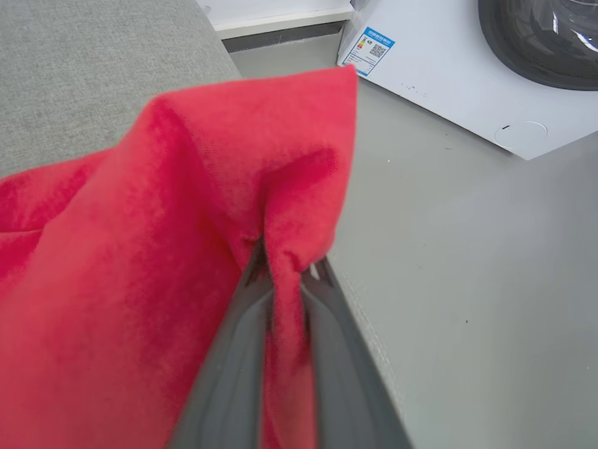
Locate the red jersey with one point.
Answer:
[100, 250]

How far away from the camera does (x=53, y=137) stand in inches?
6.37

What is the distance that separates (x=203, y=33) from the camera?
23.4 centimetres

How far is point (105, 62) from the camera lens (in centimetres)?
18.9

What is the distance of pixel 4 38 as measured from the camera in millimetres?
168

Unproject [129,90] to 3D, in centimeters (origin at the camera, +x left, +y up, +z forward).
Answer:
(10.6, 8.4, 19.0)

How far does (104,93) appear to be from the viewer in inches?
7.16

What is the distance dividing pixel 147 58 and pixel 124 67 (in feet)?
0.06

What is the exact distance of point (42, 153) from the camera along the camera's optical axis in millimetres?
157

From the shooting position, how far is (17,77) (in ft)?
0.54

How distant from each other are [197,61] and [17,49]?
0.351 ft

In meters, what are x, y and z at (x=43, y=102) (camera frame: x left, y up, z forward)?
(0.143, 0.069, 0.165)

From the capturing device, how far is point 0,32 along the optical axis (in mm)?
168

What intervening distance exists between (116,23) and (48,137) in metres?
0.10

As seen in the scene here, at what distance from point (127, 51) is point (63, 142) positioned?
0.08 m

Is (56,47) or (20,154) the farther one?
(56,47)
